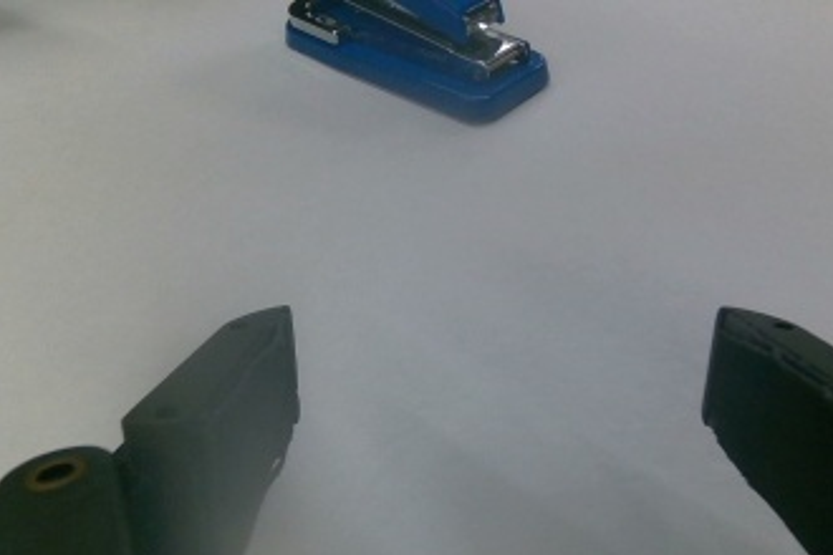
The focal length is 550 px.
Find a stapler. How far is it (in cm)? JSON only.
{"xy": [422, 46], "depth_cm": 22.8}
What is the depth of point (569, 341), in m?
0.152
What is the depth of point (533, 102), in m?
0.229
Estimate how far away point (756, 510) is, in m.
0.120
